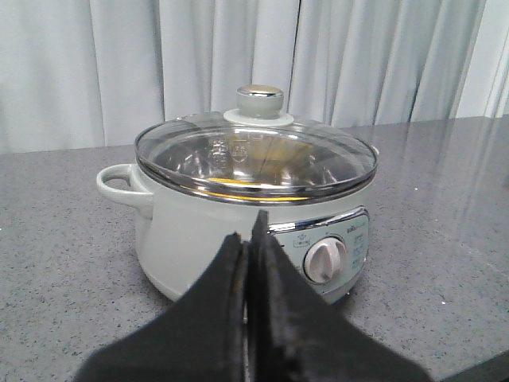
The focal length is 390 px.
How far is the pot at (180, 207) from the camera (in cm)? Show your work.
Actual size ≈ 22.9 cm
Edges: (99, 190), (367, 194)
Size in pixels = √((367 - 99)² + (194 - 190)²) = 268 px
Depth = focal length × actual size / size in pixels = 390 × 22.9 / 268 = 33.3 cm
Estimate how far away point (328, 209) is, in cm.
31.3
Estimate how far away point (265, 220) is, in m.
0.127
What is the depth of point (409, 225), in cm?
54.8
